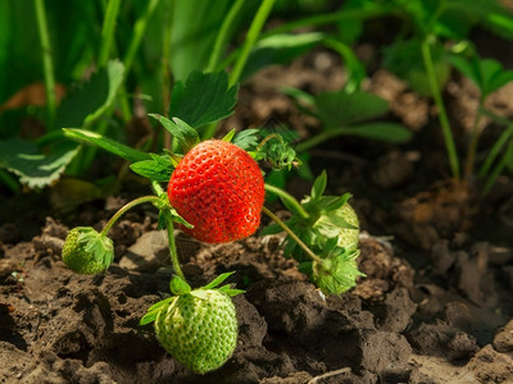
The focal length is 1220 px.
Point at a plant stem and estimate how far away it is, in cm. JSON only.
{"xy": [440, 106], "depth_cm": 51.6}
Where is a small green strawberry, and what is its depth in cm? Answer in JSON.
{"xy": [196, 324], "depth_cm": 34.1}
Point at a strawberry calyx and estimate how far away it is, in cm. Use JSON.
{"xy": [187, 289], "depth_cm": 34.9}
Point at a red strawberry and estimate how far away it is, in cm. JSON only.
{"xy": [218, 192], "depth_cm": 35.9}
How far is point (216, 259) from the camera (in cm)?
42.1
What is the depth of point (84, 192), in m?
0.461
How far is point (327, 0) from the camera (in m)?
0.704
